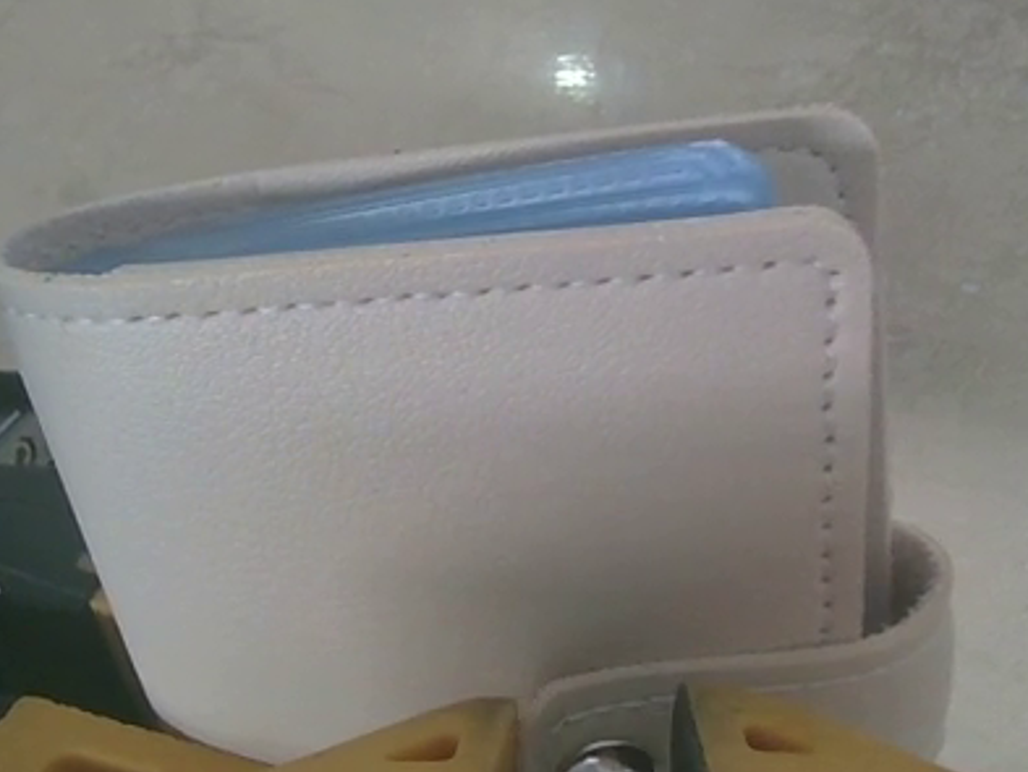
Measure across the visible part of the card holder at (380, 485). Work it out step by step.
Real size: about 7.2 cm
Opposite edges: (100, 571), (883, 451)
Size in pixels = sqrt((883 - 100)^2 + (571 - 451)^2) = 792 px
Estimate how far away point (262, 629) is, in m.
0.09
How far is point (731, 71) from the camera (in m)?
0.38
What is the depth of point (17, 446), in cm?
15.0
